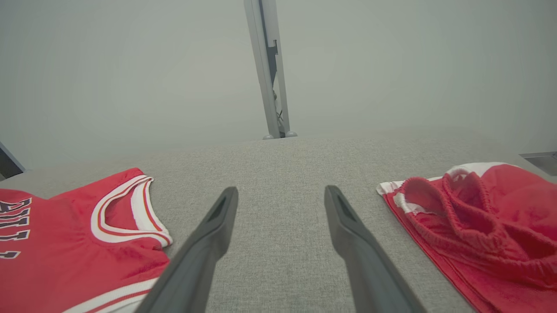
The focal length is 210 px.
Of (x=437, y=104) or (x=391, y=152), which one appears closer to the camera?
(x=391, y=152)

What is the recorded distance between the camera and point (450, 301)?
0.15m

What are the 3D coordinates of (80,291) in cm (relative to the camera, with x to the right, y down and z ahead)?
(-15.6, 9.3, 16.3)

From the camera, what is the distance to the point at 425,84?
1.932 ft

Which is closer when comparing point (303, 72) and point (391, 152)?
point (391, 152)

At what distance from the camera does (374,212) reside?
219 mm

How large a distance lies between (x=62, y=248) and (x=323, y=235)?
26.0 cm

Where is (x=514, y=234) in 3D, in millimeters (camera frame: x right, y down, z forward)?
(166, 43, 142)

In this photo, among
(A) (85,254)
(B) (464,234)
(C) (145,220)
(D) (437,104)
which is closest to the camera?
(B) (464,234)

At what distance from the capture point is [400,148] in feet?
1.04

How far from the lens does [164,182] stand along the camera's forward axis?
1.036ft

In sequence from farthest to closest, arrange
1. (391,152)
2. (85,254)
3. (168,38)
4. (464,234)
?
(168,38) > (391,152) > (85,254) > (464,234)

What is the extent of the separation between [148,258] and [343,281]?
0.546 feet

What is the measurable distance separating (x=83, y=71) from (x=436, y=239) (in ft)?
2.88

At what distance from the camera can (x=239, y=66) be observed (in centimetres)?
58.7

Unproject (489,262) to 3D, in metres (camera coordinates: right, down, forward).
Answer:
(0.152, 0.064, 0.147)

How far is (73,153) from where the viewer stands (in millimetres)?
754

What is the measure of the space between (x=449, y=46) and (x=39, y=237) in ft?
2.80

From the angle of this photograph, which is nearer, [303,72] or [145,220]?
[145,220]

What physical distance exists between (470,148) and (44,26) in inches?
38.81

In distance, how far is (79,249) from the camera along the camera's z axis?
0.686 ft

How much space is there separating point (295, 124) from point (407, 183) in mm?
524

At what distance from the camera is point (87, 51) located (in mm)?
564
